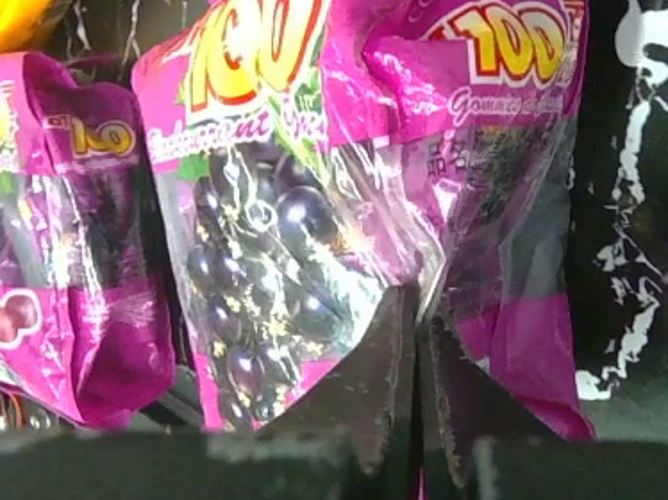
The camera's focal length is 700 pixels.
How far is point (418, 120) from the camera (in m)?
0.118
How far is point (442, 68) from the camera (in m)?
0.117
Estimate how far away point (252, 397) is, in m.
0.175
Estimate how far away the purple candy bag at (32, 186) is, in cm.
30.4
